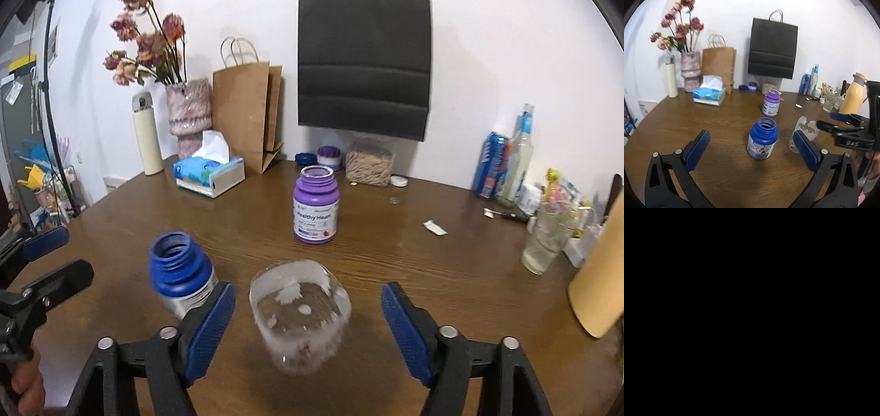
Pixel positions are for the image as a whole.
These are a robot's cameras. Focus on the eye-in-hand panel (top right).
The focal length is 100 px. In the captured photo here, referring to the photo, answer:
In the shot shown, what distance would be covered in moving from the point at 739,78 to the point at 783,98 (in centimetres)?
29.8

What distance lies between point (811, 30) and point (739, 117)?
779 millimetres

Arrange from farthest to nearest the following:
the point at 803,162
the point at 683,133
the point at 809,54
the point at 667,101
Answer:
the point at 809,54 → the point at 667,101 → the point at 683,133 → the point at 803,162

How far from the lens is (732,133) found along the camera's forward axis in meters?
0.286

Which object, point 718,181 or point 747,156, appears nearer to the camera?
point 718,181

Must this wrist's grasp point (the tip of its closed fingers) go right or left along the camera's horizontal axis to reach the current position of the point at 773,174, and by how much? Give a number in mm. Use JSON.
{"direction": "right", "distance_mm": 50}

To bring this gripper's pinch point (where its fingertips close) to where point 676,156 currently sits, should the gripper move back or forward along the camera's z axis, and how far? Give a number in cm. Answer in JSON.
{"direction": "back", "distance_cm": 7.7}

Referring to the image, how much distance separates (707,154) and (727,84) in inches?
15.32

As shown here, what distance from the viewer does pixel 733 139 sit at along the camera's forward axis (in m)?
0.264

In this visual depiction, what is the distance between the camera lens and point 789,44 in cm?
42.8

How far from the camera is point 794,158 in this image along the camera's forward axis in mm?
217

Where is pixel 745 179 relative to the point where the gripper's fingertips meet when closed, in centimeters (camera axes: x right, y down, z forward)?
(-1.1, 13.1, 3.2)

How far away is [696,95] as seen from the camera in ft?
1.284

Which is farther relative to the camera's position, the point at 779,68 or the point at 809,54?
the point at 809,54

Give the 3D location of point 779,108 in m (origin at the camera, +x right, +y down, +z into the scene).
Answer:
(0.133, 0.033, 0.455)

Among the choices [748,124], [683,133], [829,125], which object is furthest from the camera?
[748,124]

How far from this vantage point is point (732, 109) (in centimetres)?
40.4

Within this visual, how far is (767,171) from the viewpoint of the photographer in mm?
183

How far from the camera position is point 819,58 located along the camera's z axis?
59.6cm

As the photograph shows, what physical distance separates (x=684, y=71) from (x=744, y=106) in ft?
1.263

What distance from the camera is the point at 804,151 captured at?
78mm

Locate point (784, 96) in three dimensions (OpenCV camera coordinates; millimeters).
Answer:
(214, -34, 613)

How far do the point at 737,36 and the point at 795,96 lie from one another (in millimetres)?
544

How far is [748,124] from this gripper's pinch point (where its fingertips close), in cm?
20.9

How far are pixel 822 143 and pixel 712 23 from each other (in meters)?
0.809

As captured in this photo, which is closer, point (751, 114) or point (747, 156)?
point (747, 156)

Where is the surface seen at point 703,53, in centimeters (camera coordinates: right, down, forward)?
(-28.1, -28.5, 48.6)
